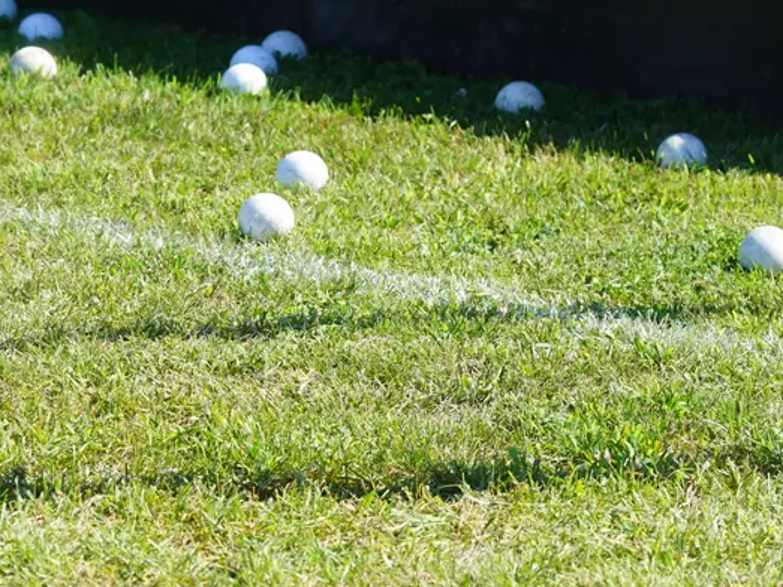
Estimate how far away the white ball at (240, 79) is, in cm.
1531.2
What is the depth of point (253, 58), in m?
16.125
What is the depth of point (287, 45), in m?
16.719
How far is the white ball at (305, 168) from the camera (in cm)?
1304.7
